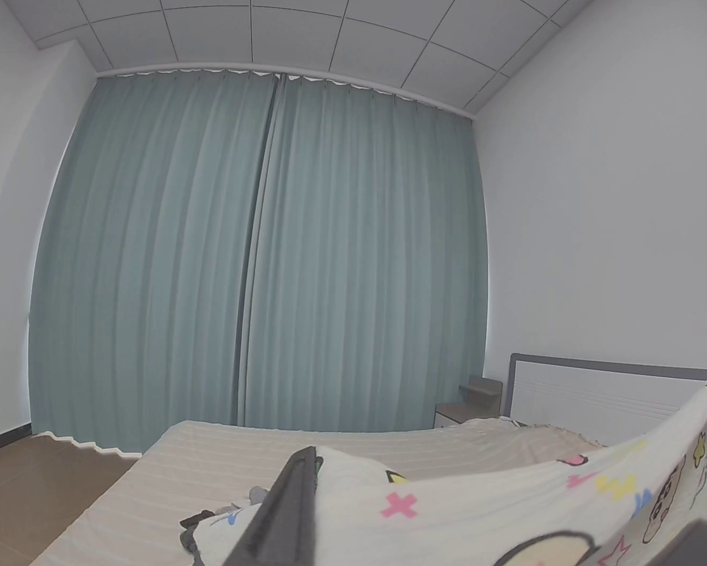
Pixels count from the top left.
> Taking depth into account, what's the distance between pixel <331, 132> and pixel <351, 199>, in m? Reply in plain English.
Somewhere around 0.56 m.
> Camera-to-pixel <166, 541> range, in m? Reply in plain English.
I'd say 0.38 m.
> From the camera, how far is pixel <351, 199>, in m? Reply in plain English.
1.85 m or so.
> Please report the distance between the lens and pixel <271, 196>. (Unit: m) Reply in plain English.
1.69 m.
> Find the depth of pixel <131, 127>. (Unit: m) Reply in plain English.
I'd say 1.50 m.
